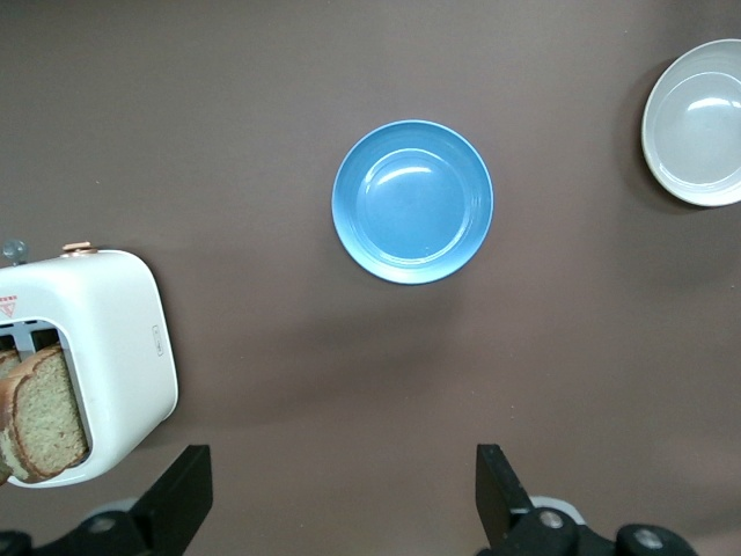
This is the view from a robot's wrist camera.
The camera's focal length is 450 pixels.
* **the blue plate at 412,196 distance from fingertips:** 17.5 inches
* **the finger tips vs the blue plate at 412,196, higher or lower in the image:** lower
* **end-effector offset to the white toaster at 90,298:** left 10.6 inches, then up 0.9 inches, then forward 10.9 inches
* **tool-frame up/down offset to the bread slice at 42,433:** down 3.6 inches
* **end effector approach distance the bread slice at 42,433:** 8.7 inches
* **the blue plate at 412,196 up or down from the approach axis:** up
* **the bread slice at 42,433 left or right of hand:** left
